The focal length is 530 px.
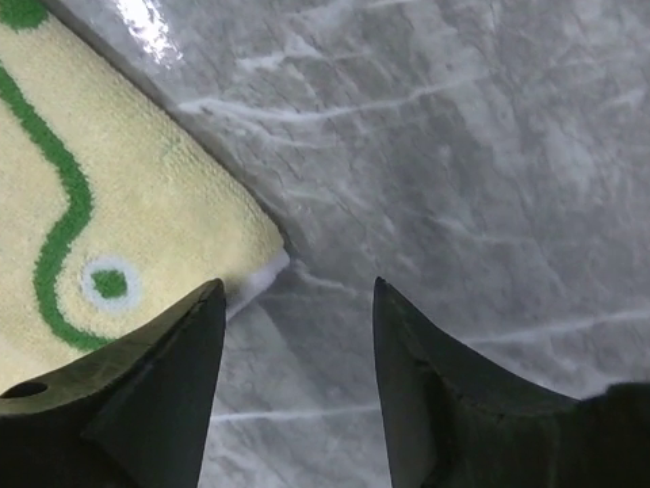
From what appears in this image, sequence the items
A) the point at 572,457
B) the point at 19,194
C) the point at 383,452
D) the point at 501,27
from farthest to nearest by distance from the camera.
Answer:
1. the point at 383,452
2. the point at 19,194
3. the point at 501,27
4. the point at 572,457

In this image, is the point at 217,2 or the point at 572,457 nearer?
the point at 572,457

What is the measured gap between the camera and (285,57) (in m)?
0.138

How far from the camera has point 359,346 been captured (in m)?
0.170

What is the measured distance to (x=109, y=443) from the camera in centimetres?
6.7

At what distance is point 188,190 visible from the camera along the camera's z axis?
0.147 meters

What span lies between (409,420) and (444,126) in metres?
0.082

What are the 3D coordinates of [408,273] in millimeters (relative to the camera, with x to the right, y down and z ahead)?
(25, 9, 158)

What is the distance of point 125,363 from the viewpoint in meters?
0.087

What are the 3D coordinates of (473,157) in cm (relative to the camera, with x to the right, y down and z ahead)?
(4.0, -2.3, 14.3)

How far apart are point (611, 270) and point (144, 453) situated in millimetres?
132

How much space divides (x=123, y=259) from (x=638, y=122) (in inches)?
5.80

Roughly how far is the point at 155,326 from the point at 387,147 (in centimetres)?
7.6

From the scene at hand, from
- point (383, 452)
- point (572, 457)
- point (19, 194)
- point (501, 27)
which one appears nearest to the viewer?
point (572, 457)

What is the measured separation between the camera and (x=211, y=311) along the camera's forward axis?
0.128m

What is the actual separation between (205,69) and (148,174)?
1.29 inches

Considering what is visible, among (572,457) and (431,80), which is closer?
(572,457)

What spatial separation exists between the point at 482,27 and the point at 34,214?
0.452ft

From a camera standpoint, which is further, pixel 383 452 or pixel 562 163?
pixel 383 452

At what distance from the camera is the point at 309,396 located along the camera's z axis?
180mm

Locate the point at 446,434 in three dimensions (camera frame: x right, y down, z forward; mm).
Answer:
(14, 22, 64)

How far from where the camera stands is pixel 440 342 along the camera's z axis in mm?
99

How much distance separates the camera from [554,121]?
0.137m
